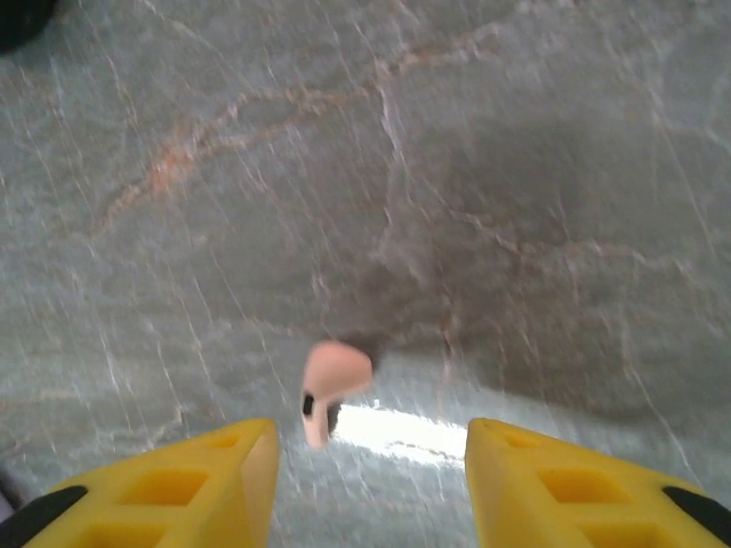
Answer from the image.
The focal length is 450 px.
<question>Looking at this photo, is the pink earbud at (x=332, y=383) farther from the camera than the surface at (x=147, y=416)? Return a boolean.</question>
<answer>False</answer>
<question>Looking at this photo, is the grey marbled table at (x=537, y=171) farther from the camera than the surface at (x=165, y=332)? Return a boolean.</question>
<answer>False</answer>
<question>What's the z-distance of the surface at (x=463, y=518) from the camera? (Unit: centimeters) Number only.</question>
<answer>11.6</answer>
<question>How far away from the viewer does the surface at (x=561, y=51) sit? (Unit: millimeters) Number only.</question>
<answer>89</answer>
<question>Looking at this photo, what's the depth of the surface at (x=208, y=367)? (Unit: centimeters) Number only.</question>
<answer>13.0</answer>
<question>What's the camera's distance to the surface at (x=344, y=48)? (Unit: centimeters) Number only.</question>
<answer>10.1</answer>
